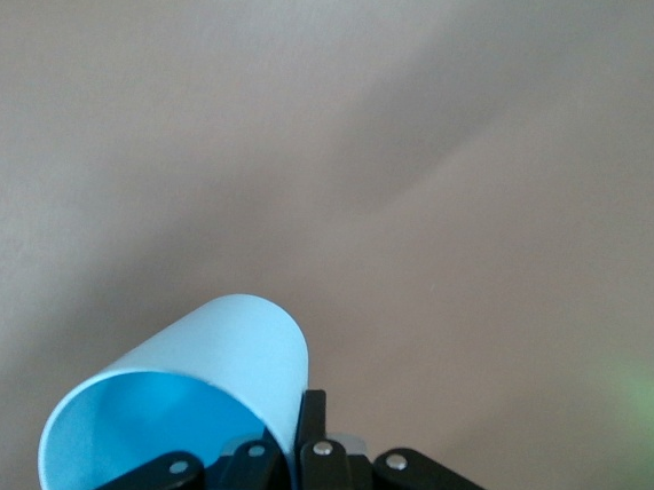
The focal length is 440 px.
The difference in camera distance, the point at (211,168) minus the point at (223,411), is 12.1 cm.
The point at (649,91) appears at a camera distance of 36.2 cm.
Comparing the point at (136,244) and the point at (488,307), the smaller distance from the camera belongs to the point at (136,244).
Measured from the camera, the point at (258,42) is 30.2 cm away.
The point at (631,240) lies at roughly 40.9 cm from the camera.
